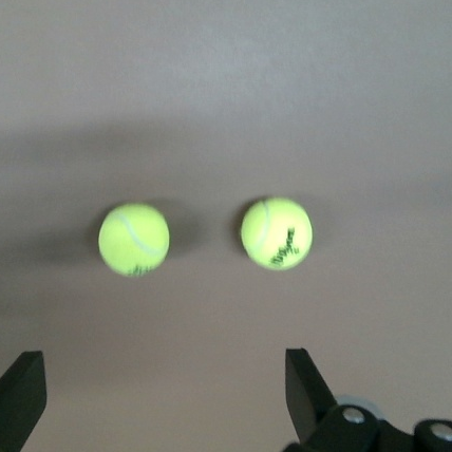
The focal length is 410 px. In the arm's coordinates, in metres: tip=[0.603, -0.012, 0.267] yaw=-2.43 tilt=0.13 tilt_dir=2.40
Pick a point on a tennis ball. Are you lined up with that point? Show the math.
Tennis ball: at (134, 230)
Spot straight below the gripper: (175, 204)
Offset right in the image ≈ -0.035 m
Offset up in the image ≈ -0.009 m
Image right, in the arm's axes = (cos(yaw), sin(yaw)) = (cos(-2.43), sin(-2.43)) = (-0.757, -0.653)
Image up, in the arm's axes = (-sin(yaw), cos(yaw)) = (0.653, -0.757)
Move = offset right * image right + offset up * image up = -0.035 * (-0.757, -0.653) + (-0.009) * (0.653, -0.757) = (0.021, 0.030) m
Goal = tip + move = (0.603, -0.012) + (0.021, 0.030) = (0.624, 0.018) m
Length of the move = sqrt(0.021^2 + 0.030^2) = 0.037 m
Lined up (within 0.02 m)? 0.037 >= 0.02, so no
